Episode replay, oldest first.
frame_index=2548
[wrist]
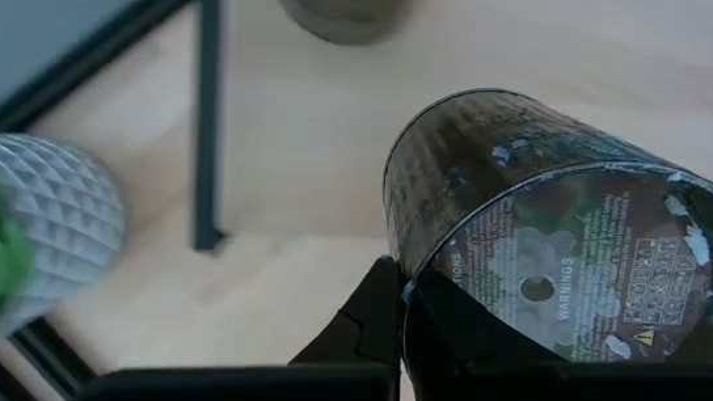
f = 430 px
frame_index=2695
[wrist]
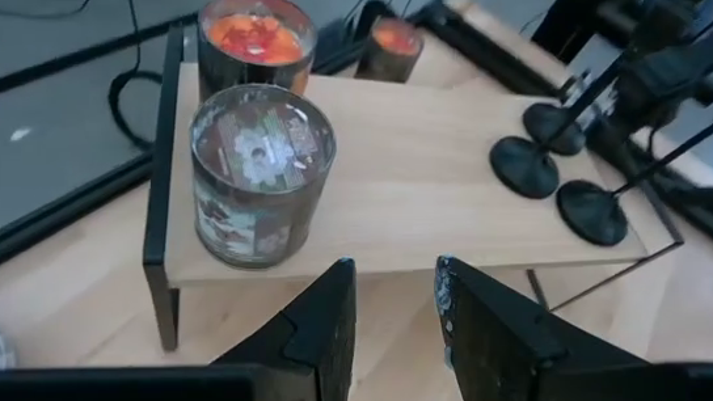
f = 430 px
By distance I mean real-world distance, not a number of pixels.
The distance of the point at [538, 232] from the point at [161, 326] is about 0.306 metres.
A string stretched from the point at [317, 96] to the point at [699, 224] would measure 0.637 metres.
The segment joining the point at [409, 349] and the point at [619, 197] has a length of 0.244 metres.
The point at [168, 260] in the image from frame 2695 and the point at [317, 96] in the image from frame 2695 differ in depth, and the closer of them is the point at [168, 260] in the image from frame 2695.
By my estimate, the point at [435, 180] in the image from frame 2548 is 0.104 metres from the camera.
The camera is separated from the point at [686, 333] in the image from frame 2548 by 0.113 metres.
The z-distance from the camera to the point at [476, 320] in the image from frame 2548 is 0.071 metres.
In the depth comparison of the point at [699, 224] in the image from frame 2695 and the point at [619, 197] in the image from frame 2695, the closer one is the point at [619, 197] in the image from frame 2695.
